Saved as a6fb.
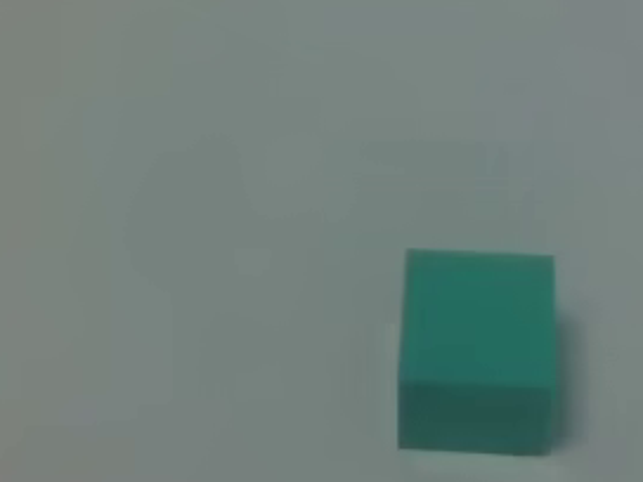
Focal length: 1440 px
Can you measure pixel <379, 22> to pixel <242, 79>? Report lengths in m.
0.052 m.
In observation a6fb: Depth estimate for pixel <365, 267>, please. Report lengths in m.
0.428 m.
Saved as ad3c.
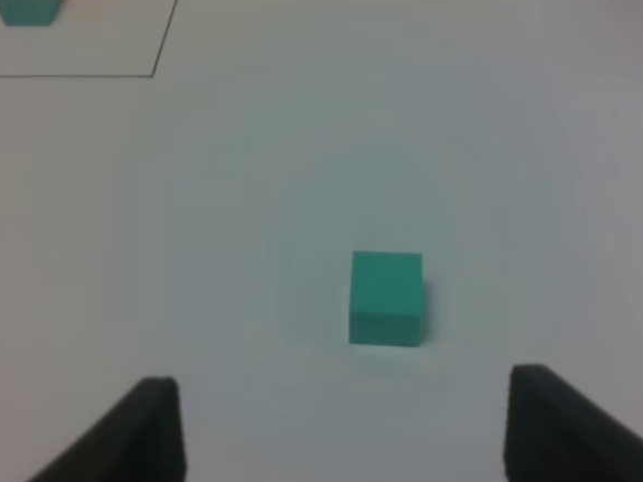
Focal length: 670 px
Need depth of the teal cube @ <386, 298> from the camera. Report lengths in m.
0.370 m.
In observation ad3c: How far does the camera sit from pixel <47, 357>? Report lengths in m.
0.392 m.
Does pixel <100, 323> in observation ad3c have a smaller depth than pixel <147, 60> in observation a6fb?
Yes.
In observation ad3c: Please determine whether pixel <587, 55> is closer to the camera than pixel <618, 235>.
No.
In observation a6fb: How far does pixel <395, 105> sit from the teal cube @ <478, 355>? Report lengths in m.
0.123 m.
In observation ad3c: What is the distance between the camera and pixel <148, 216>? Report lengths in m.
0.452 m.
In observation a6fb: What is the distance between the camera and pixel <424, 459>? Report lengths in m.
0.391 m.
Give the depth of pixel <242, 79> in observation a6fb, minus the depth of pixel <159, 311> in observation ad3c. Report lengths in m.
0.065 m.
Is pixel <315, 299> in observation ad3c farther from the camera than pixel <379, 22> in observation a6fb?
No.
